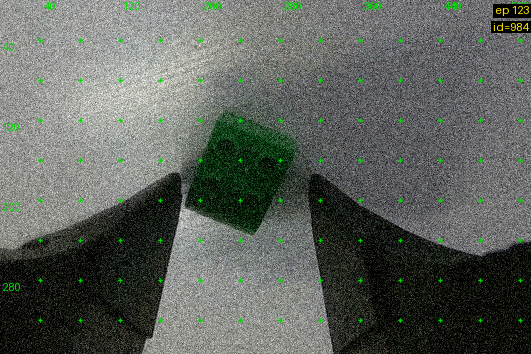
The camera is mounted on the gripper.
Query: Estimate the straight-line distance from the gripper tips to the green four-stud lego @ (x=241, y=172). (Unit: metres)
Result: 0.020
